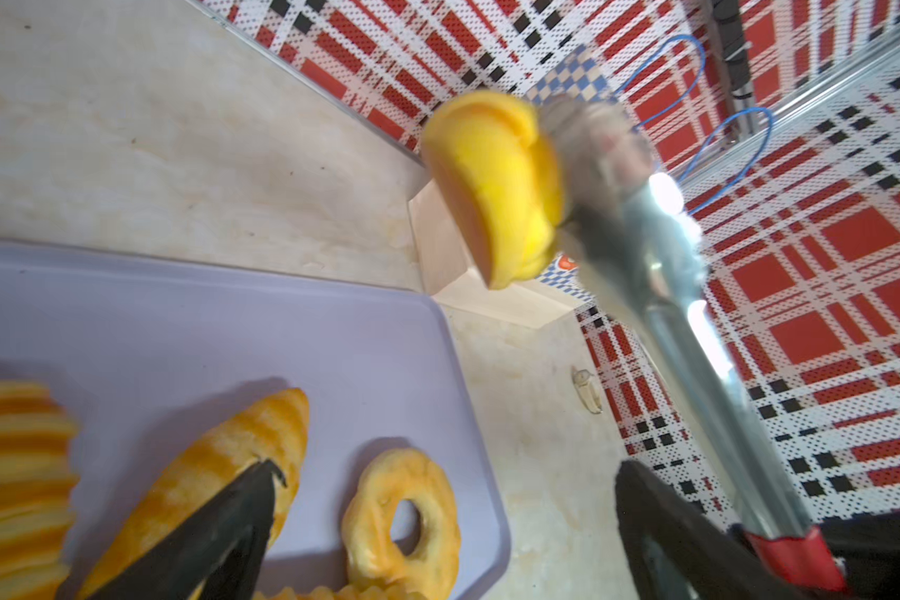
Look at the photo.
Prompt: The lilac tray at pixel 154,343 — how far ahead of the fingertips along the approach axis? I need it in millimetres. Roughly is fine.
Response: 121 millimetres

Prompt: Where does the lilac tray at pixel 154,343 sit laterally compared with the fingertips? I need it in millimetres. Roughly is fine.
Response: left by 178 millimetres

